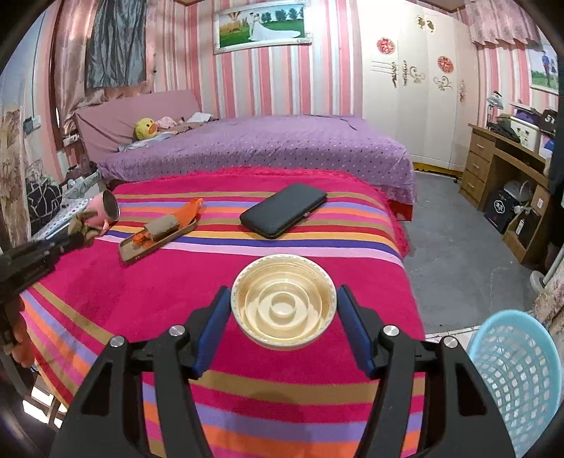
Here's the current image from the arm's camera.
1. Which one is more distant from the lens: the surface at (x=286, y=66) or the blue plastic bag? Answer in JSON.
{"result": null}
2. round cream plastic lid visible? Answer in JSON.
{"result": true}
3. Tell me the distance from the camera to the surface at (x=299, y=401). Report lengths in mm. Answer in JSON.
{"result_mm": 137}
